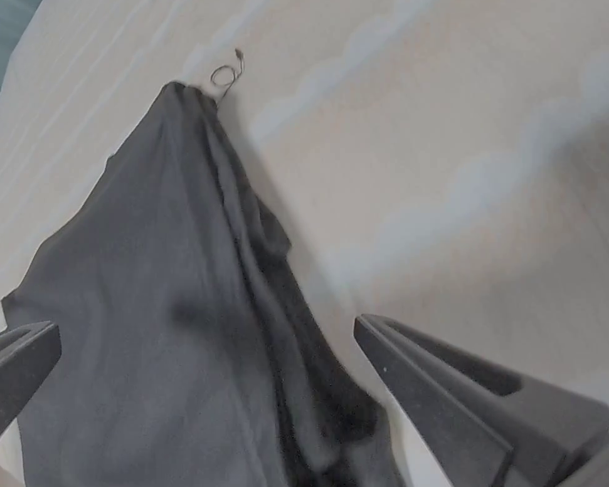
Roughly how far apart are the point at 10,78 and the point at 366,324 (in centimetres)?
126.9

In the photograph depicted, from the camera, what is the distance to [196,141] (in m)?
0.141

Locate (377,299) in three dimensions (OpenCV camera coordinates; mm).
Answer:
(25, 20, 119)

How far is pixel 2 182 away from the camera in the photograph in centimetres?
43.0

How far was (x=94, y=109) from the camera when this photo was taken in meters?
0.248

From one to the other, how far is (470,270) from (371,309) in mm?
35

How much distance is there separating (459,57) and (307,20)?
7.8 cm

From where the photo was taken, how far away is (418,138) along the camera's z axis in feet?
0.379

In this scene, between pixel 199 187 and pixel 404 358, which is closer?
pixel 404 358

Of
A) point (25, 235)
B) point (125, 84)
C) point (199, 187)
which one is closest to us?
point (199, 187)

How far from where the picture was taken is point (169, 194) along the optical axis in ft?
0.530

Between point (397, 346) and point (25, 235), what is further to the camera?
point (25, 235)

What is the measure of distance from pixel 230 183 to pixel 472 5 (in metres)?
0.124

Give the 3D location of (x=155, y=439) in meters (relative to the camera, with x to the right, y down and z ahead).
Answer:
(-0.066, 0.102, 0.145)

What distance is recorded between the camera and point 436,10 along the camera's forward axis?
0.111m

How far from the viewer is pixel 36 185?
307mm

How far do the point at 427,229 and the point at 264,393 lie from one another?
0.081 meters

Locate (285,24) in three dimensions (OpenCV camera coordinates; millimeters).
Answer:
(-4, -112, 147)

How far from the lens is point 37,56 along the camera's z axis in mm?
478

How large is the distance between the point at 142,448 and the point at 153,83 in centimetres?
23.6

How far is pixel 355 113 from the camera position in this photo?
12.7 centimetres

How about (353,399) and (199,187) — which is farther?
(199,187)

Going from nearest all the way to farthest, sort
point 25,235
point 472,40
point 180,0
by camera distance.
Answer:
point 472,40 < point 180,0 < point 25,235
